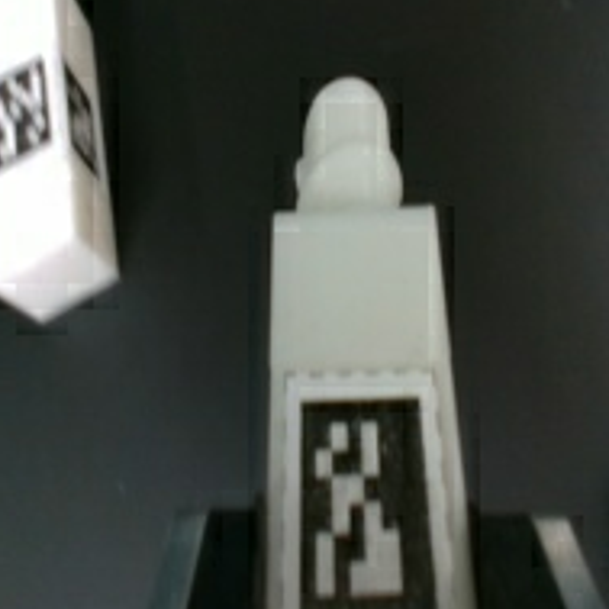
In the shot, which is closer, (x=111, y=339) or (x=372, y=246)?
(x=372, y=246)

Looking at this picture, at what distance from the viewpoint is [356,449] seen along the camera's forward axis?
7.8 cm

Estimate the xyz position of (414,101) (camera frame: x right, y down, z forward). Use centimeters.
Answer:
(4.2, -4.4, 19.1)

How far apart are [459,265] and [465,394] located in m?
0.026

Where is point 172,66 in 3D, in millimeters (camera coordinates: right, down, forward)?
(-52, -53, 201)

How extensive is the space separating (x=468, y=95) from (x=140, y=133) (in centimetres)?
12.6

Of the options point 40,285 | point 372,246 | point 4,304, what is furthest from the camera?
point 4,304

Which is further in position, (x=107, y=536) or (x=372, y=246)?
(x=107, y=536)

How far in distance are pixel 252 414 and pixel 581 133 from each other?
0.438ft

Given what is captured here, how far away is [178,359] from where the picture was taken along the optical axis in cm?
18.6

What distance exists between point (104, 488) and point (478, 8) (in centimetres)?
17.0

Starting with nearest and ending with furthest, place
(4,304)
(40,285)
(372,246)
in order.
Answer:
(372,246), (40,285), (4,304)

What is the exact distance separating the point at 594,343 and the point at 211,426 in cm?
13.5

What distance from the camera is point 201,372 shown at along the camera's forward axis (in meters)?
0.185

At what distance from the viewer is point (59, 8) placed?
0.175 m

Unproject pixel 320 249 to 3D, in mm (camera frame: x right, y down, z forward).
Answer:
(3, -5, 87)

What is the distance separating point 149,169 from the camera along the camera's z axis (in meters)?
0.196

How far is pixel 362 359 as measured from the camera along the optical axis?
3.22 inches

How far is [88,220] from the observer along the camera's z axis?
0.171 metres

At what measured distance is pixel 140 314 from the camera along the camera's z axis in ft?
0.622

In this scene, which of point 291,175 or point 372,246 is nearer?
point 372,246

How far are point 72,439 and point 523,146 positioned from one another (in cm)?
17.4

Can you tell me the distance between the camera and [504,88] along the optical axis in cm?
18.8
